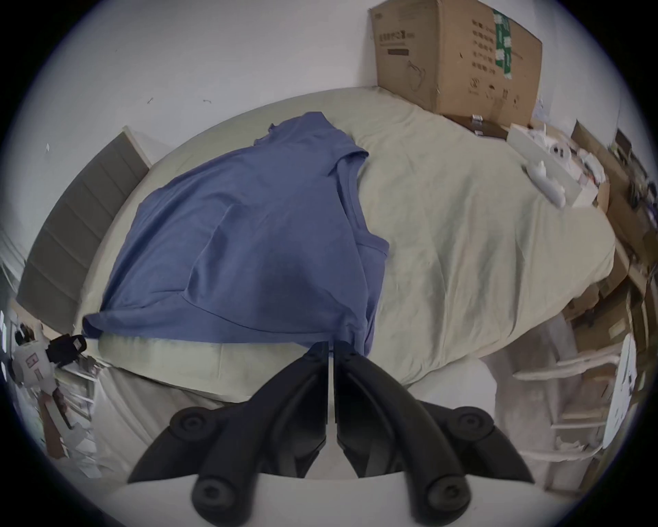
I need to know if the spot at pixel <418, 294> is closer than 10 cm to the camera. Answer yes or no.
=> no
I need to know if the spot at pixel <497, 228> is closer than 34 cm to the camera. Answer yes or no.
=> yes
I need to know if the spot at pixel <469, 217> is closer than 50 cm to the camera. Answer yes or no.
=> yes
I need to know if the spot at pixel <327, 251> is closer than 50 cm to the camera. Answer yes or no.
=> yes
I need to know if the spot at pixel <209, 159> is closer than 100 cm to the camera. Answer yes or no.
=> yes
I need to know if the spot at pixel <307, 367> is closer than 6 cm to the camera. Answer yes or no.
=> no
